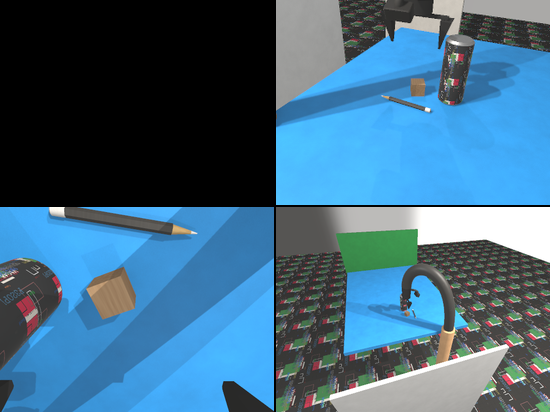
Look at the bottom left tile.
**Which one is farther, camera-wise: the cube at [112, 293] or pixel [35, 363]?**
Pixel [35, 363].

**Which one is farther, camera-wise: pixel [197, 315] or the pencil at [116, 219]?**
Pixel [197, 315].

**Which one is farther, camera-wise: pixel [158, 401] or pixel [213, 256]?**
Pixel [158, 401].

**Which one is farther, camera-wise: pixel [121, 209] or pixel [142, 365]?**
Pixel [142, 365].

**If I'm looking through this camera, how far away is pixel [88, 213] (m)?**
Approx. 0.147 meters.

